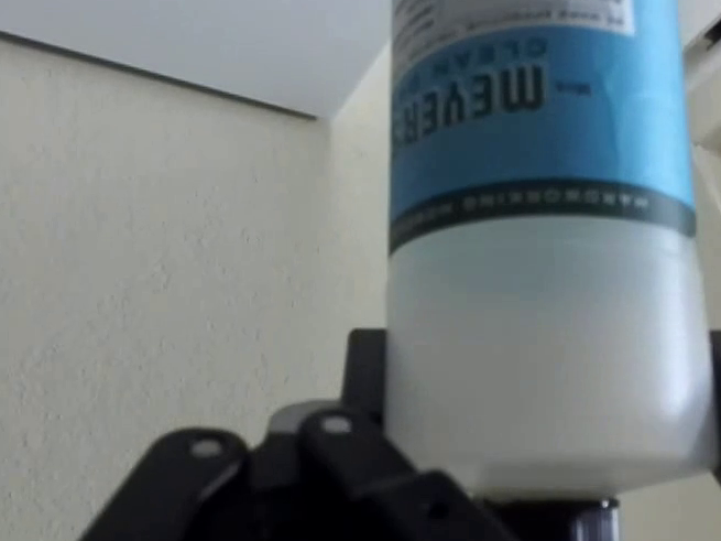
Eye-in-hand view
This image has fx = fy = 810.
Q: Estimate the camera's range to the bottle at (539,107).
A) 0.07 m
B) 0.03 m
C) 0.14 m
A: C
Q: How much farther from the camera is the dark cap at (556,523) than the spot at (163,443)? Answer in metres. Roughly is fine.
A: 0.02 m
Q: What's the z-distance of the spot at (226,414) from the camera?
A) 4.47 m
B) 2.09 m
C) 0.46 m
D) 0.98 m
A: C
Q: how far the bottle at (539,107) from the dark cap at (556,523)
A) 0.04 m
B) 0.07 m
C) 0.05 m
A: B
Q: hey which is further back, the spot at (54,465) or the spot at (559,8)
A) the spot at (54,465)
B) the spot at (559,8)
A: A
